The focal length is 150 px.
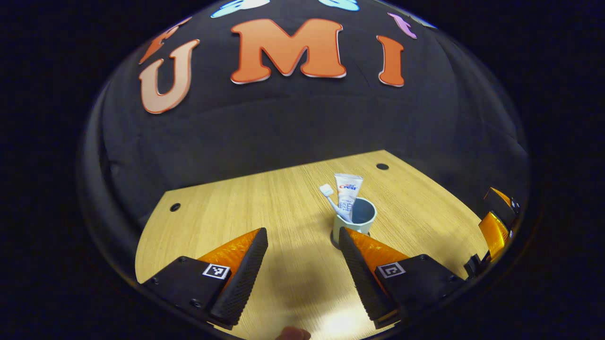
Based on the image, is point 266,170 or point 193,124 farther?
point 266,170

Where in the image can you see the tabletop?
(264, 212)

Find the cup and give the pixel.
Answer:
[355, 222]

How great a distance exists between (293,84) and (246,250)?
454mm

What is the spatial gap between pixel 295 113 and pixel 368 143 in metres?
0.349

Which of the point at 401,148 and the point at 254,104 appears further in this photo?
the point at 401,148

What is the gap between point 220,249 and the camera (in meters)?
0.091

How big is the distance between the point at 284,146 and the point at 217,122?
0.235 metres

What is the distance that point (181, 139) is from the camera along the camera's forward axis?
360 millimetres

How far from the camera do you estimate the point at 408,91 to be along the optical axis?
0.412 meters

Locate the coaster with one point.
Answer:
(333, 241)

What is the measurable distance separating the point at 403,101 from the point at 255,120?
57.9 cm

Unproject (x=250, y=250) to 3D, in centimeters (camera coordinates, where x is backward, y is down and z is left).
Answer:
(-9.7, 6.7, 3.9)

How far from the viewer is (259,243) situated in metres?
0.115

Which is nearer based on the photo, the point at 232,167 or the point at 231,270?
the point at 231,270

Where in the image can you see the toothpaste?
(347, 193)

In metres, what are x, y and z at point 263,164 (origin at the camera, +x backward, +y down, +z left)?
(-0.511, -0.034, 0.132)

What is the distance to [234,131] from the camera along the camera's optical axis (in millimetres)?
407

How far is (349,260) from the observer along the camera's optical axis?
10.1 centimetres

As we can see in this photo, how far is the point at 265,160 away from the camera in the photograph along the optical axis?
505 mm

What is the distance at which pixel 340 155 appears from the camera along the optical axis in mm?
585
